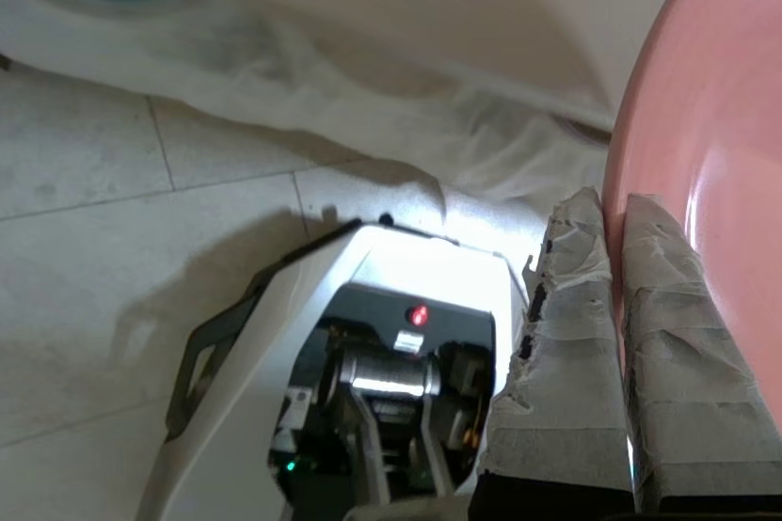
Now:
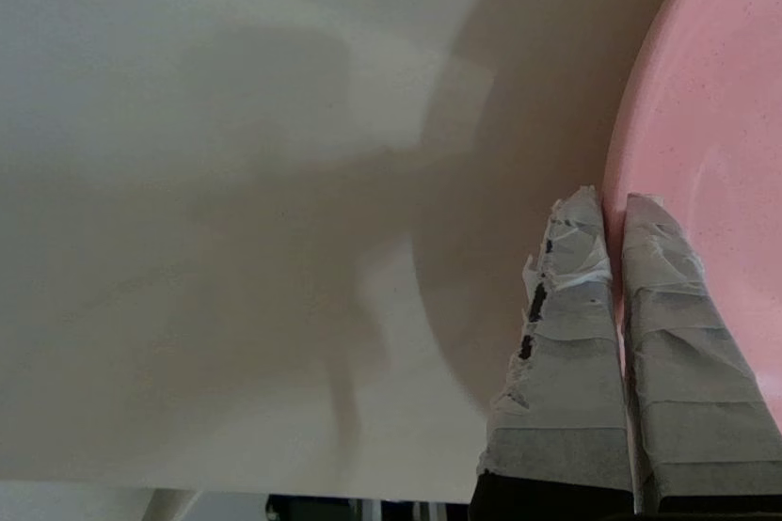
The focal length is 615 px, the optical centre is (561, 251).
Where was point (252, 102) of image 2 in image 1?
out of view
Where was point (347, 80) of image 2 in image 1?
out of view
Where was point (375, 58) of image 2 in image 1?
out of view
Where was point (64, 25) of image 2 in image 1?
out of view
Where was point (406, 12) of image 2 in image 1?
out of view
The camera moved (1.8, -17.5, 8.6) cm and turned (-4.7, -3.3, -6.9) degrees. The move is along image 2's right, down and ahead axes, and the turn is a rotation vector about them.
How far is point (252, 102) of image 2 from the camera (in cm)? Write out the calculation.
Match in image 1: out of view, so can't triangulate
Estimated depth ≈ 12.7 cm
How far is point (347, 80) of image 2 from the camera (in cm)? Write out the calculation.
Match in image 1: out of view, so can't triangulate
Estimated depth ≈ 13.4 cm
